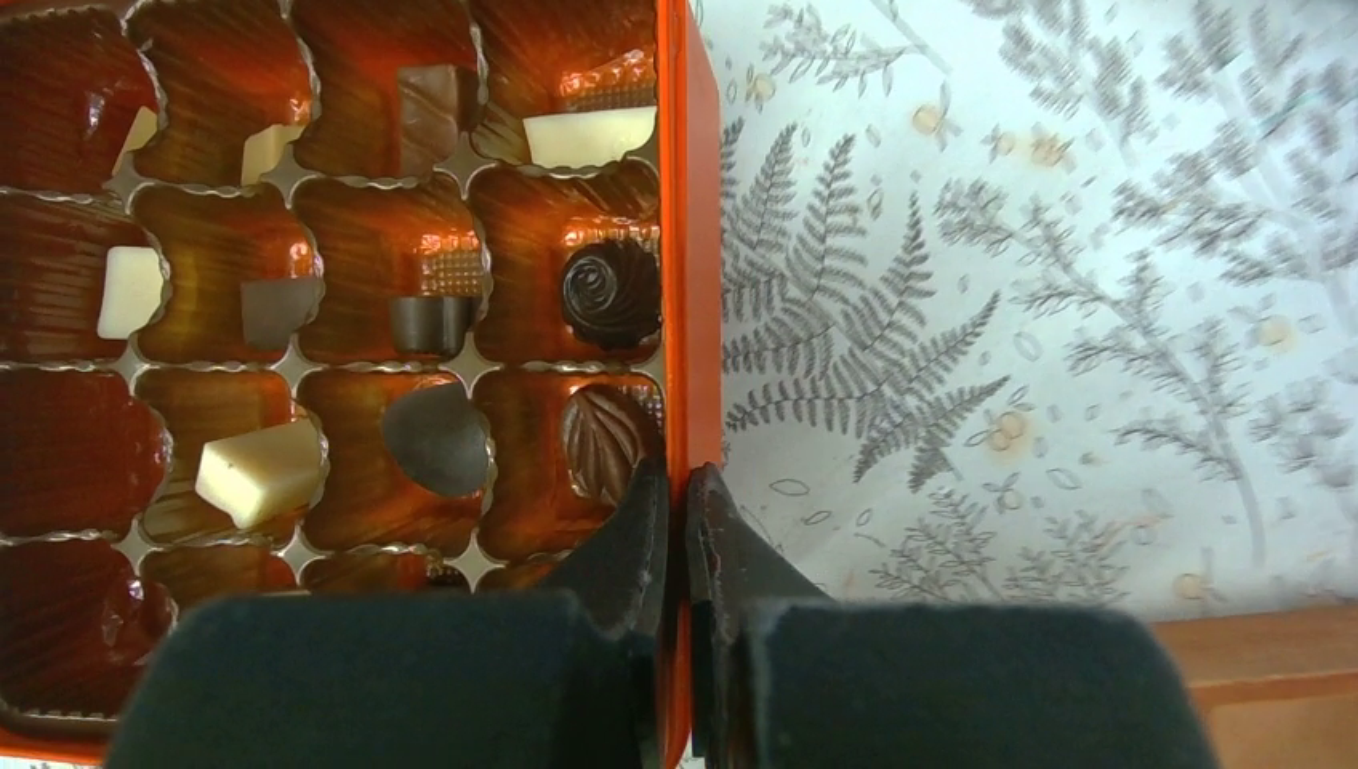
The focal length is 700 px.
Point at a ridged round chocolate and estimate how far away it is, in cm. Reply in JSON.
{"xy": [610, 281], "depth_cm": 16.9}
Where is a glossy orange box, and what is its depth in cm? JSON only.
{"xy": [455, 228], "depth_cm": 18.7}
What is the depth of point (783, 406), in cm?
23.0
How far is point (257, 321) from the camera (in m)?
0.187
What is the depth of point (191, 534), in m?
0.177
